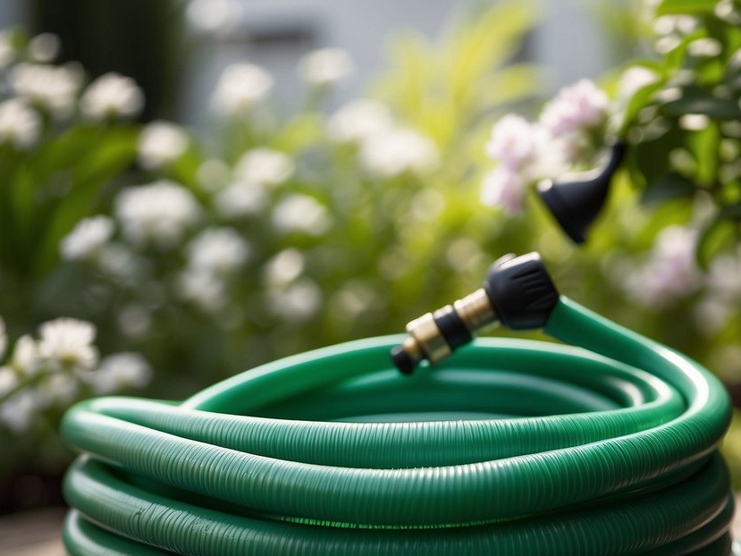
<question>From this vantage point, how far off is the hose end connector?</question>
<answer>Roughly 0.9m.</answer>
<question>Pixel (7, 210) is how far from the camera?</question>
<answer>Roughly 1.2m.</answer>
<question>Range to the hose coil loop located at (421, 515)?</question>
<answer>Roughly 0.8m.</answer>
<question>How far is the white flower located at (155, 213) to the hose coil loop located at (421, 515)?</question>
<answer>Roughly 0.7m.</answer>
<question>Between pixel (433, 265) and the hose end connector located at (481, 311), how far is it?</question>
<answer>Roughly 0.6m.</answer>
